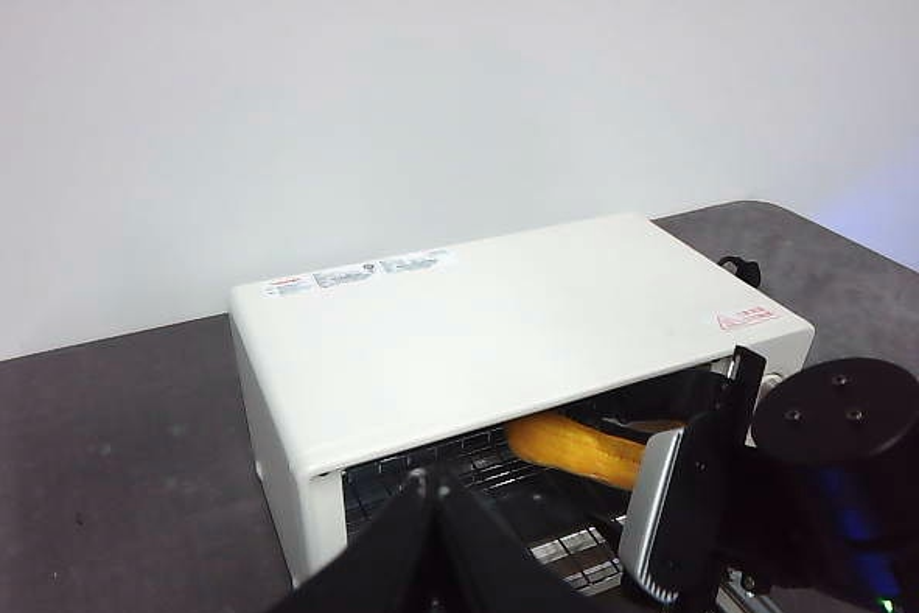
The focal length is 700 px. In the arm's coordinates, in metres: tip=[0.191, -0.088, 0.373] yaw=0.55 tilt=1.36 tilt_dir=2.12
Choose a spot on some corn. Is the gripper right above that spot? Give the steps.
Corn: pixel (585, 447)
Going straight down, the gripper lands: below the image
Gap right in the image ≈ 0.093 m
Gap up in the image ≈ 0.241 m
Image right, in the arm's axes = (cos(yaw), sin(yaw)) = (cos(0.55), sin(0.55)) = (0.853, 0.523)
Image up, in the arm's axes = (-sin(yaw), cos(yaw)) = (-0.523, 0.853)
Move = gap right * image right + gap up * image up = 0.093 * (0.853, 0.523) + 0.241 * (-0.523, 0.853) = (-0.047, 0.254) m
Goal = tip + move = (0.191, -0.088) + (-0.047, 0.254) = (0.144, 0.166) m
Length of the move = sqrt((-0.047)^2 + 0.254^2) = 0.258 m
Lined up (within 0.02 m)? 0.258 >= 0.02, so no
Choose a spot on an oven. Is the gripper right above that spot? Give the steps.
Oven: pixel (515, 319)
Going straight down, the gripper lands: below the image
Gap right in the image ≈ 0.056 m
Gap up in the image ≈ 0.326 m
Image right, in the arm's axes = (cos(yaw), sin(yaw)) = (cos(0.55), sin(0.55)) = (0.853, 0.523)
Image up, in the arm's axes = (-sin(yaw), cos(yaw)) = (-0.523, 0.853)
Move = gap right * image right + gap up * image up = 0.056 * (0.853, 0.523) + 0.326 * (-0.523, 0.853) = (-0.123, 0.307) m
Goal = tip + move = (0.191, -0.088) + (-0.123, 0.307) = (0.068, 0.219) m
Length of the move = sqrt((-0.123)^2 + 0.307^2) = 0.331 m
Lined up (within 0.02 m)? 0.331 >= 0.02, so no
